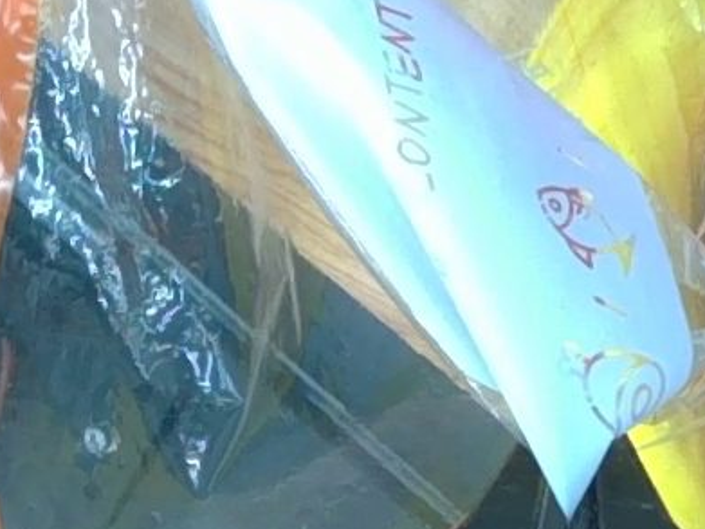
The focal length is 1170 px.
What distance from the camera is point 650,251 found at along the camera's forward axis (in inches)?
4.62

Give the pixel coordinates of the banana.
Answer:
[622, 27]

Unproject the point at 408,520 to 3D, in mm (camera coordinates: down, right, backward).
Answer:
(72, 17, -328)

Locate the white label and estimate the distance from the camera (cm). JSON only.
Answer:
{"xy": [433, 190], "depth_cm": 11.1}

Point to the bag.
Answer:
(215,380)

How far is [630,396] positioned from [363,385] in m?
0.219

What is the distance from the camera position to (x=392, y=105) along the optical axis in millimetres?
113

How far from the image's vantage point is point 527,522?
4.19 inches

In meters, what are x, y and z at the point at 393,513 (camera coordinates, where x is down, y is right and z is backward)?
(0.070, 0.013, -0.330)

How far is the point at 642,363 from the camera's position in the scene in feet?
0.372

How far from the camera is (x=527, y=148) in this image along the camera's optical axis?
0.378ft

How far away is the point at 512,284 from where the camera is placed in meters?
0.111

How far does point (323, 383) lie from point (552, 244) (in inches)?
8.83

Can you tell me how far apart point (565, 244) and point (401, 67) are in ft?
0.077

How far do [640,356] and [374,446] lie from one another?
224 mm

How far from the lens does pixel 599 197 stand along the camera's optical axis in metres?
0.117

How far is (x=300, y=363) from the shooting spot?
13.10 inches
